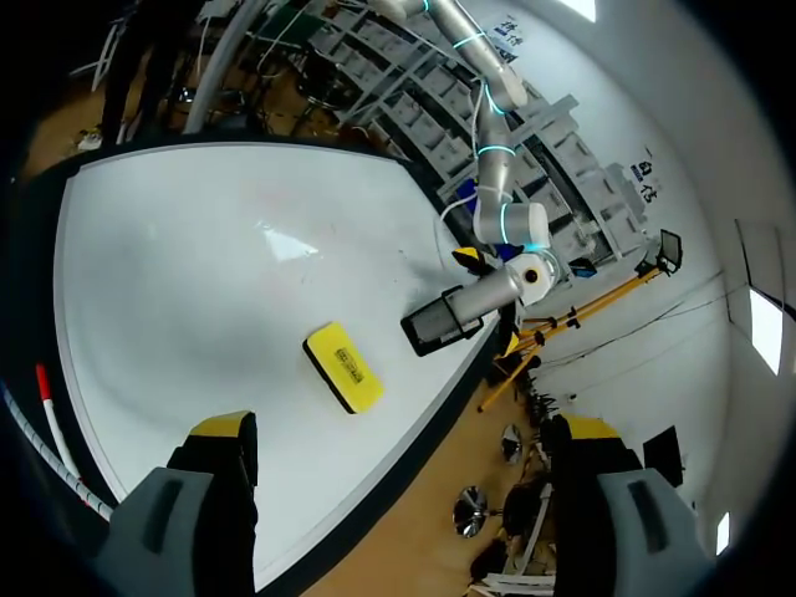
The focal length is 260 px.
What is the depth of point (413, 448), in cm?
33.5
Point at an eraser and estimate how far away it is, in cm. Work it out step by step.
Position in the image: (345, 368)
Endpoints: (317, 330), (370, 407)
Size in the image = √((370 − 317)² + (407 − 330)²) = 93 px
Actual size ≈ 11.1 cm
Depth = focal length × actual size / size in the image = 260 × 11.1 / 93 = 31.0 cm
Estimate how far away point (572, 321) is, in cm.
158.2
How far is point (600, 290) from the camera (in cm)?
169.1
